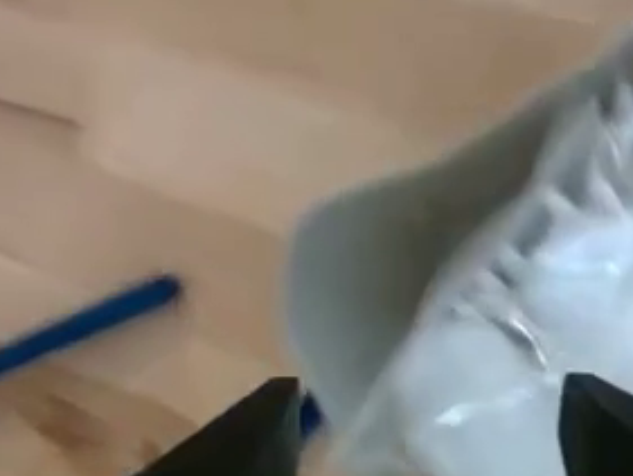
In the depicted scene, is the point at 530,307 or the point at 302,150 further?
the point at 302,150

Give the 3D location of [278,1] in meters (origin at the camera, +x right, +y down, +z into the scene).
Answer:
(-0.011, -0.075, 0.240)

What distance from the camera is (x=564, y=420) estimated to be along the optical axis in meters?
0.103

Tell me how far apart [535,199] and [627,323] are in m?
0.032

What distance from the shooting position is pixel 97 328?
0.261 m

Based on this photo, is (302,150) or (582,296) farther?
(302,150)

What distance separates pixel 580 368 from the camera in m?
0.146

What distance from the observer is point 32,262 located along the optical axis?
0.923ft

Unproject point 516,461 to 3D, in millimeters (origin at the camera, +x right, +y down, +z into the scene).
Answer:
(42, 46, 146)

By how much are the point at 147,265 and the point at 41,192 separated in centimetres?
5.1

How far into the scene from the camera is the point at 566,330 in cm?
14.7

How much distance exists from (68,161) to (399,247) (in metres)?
0.148

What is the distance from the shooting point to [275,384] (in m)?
0.101

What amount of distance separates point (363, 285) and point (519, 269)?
0.037m

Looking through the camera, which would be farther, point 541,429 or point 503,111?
point 503,111

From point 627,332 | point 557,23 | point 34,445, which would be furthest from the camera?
point 34,445

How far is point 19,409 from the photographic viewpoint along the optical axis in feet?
0.942

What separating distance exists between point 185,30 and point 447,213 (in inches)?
4.71

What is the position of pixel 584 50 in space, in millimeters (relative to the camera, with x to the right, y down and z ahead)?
(76, -53, 205)

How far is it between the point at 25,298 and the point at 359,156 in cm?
14.1

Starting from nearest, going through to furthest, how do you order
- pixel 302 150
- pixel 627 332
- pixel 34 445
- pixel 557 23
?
1. pixel 627 332
2. pixel 557 23
3. pixel 302 150
4. pixel 34 445

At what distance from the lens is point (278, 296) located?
244 mm

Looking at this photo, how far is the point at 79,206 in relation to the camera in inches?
10.72
